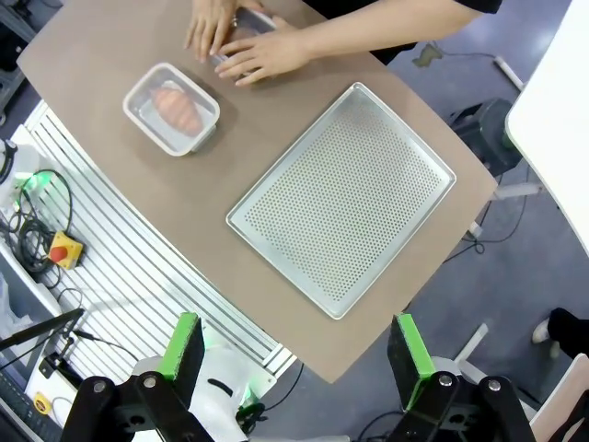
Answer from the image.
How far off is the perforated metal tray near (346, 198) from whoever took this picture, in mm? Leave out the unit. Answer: 664
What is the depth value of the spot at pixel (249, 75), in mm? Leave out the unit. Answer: 586
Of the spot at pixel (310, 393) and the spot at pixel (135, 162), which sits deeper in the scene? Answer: spot at pixel (310, 393)
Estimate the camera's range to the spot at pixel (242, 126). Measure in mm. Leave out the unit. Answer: 653
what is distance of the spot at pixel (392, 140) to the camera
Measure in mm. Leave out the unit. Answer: 671
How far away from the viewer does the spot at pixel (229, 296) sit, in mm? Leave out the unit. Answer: 650
